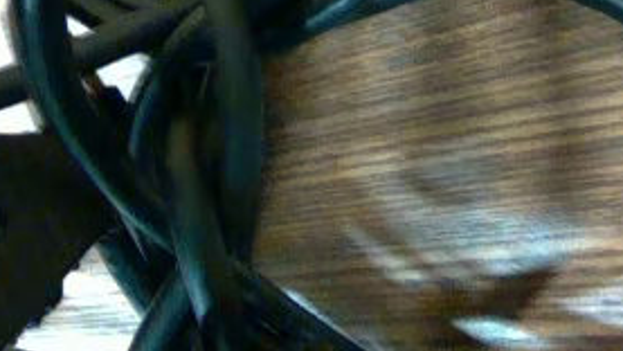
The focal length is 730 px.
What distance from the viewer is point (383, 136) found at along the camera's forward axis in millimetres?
120

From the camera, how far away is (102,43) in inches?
4.25

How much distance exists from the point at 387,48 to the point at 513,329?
4.9cm

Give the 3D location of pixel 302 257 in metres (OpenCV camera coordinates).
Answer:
(-0.002, 0.015, 0.135)

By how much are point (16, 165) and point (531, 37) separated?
0.247 feet

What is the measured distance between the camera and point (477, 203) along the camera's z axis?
116mm

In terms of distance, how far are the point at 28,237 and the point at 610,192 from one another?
0.082 metres

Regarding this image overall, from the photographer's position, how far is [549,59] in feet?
0.343

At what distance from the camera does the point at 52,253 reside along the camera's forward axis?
0.102m

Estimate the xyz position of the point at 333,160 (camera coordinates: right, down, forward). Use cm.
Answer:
(0.4, -0.3, 12.6)

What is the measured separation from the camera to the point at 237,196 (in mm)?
104

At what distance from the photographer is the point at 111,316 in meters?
0.163

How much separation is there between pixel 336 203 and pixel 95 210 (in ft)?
0.135

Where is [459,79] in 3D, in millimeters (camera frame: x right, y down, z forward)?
(22, -15, 111)

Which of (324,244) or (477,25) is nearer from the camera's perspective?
(477,25)

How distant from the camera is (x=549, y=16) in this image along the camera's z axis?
103 millimetres

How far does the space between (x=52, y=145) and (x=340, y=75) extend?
0.047 m

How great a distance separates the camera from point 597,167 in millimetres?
107

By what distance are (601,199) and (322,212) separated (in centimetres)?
4.5
